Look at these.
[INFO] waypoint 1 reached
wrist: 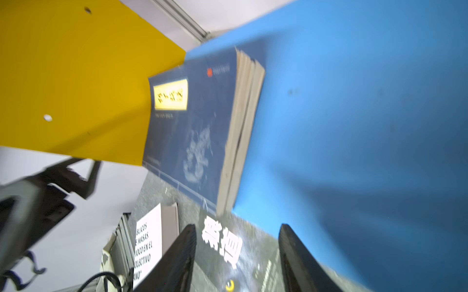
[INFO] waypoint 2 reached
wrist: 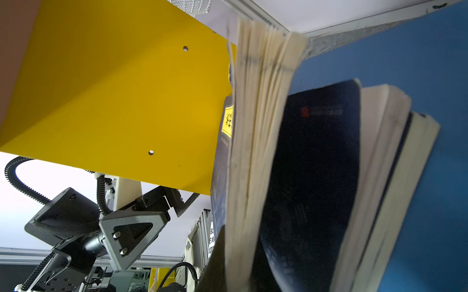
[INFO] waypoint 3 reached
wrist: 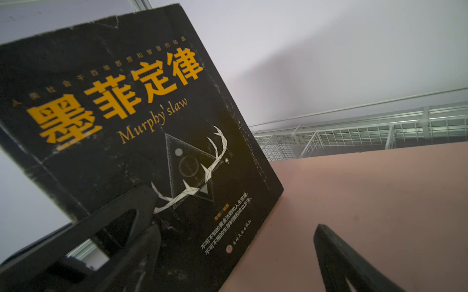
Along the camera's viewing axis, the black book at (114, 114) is 121 millimetres out.
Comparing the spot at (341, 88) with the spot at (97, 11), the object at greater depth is the spot at (97, 11).
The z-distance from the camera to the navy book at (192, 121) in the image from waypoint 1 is 172 millimetres.
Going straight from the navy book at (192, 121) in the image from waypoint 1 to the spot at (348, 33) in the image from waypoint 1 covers 148 millimetres.
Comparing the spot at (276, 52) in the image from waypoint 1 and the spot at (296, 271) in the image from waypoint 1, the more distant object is the spot at (276, 52) in the image from waypoint 1.
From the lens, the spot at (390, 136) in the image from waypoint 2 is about 72 millimetres away.
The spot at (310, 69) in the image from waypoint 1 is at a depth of 132 millimetres.
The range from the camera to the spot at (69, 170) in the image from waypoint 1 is 247 millimetres.
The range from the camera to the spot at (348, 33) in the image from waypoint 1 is 119 millimetres.
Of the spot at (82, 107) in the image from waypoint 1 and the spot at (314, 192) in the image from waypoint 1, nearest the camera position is the spot at (314, 192) in the image from waypoint 1.
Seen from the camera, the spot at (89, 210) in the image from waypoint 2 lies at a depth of 269 millimetres.
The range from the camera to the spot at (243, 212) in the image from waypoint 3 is 164 millimetres.
